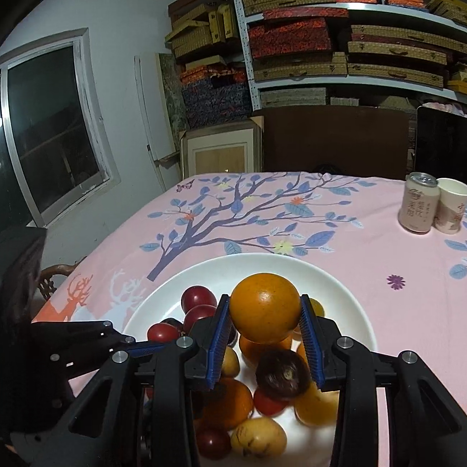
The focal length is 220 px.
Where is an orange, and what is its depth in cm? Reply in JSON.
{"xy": [265, 302], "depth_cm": 10.0}
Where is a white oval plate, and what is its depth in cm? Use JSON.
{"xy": [337, 300], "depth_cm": 21.1}
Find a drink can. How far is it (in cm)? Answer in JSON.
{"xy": [421, 198], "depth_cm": 27.7}
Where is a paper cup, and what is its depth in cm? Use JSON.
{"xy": [447, 185], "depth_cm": 27.2}
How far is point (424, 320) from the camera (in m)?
0.195
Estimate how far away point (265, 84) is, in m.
1.039
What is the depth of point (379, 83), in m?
0.796
